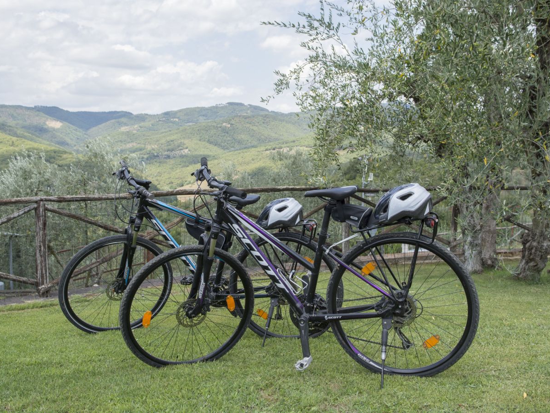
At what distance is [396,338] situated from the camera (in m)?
3.81

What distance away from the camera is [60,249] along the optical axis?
8.29 metres

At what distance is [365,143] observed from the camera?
718 centimetres

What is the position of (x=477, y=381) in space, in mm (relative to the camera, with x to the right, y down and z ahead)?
(1324, 1144, 2984)

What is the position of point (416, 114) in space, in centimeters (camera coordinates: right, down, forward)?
(211, -137, 683)

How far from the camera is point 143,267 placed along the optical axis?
316 centimetres

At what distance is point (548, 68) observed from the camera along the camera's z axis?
5.86 metres

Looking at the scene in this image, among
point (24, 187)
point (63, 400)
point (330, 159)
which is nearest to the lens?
point (63, 400)

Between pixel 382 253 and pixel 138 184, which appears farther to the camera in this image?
pixel 138 184

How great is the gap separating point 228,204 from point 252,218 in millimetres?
4301

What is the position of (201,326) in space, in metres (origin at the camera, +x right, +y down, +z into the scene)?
(-0.58, 0.95, 3.64)

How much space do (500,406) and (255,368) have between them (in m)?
1.57

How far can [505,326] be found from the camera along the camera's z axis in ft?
14.5

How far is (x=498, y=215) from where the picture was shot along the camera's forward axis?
557 centimetres

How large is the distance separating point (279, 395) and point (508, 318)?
3134 millimetres

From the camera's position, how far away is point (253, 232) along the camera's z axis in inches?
139

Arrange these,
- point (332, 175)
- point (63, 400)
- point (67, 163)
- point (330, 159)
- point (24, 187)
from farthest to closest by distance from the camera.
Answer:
point (67, 163) > point (24, 187) > point (332, 175) > point (330, 159) > point (63, 400)

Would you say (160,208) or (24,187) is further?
(24,187)

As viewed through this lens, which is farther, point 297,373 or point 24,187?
point 24,187

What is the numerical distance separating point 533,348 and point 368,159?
13.2ft

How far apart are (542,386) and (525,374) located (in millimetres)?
249

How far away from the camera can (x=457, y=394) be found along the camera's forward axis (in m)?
2.79

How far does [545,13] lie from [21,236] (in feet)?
29.5
